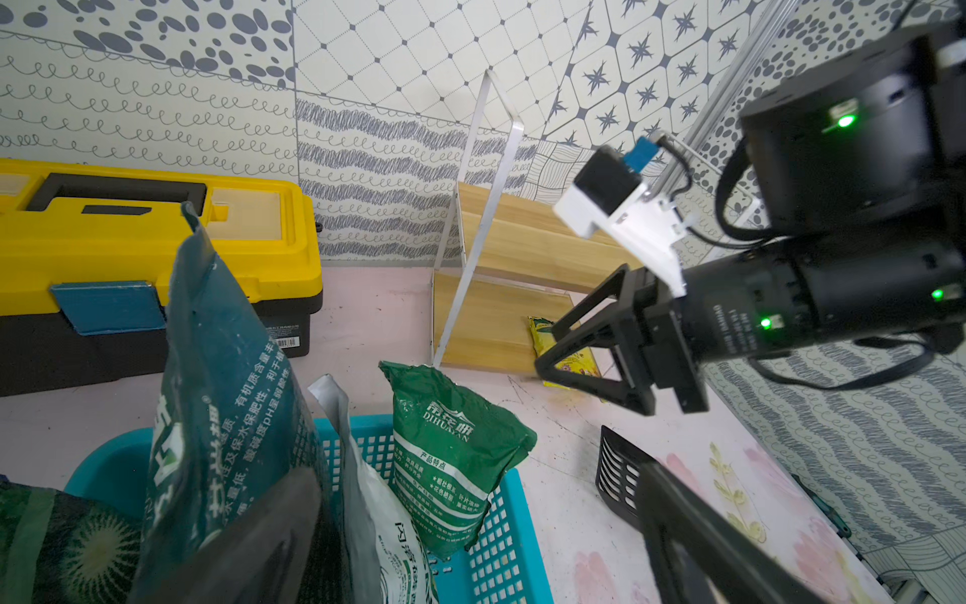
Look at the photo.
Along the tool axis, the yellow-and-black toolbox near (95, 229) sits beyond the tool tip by 24.0 centimetres.
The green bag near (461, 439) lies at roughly 27.9 centimetres from the camera.
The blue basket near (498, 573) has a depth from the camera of 32.1 centimetres.
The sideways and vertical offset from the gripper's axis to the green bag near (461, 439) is 1.3 centimetres to the left and 13.7 centimetres down.
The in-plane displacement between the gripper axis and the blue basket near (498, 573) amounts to 2.1 centimetres to the right and 27.8 centimetres down.
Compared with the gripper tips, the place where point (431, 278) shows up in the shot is higher.
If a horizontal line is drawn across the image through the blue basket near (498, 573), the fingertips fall above it.
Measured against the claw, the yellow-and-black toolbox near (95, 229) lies left.
